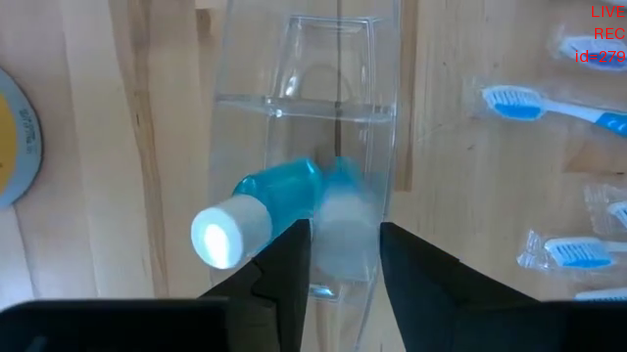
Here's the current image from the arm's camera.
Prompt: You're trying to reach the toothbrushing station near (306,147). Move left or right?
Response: For the toothbrushing station near (306,147), it's left.

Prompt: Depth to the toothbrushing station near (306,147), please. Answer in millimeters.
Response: Somewhere near 197 millimeters.

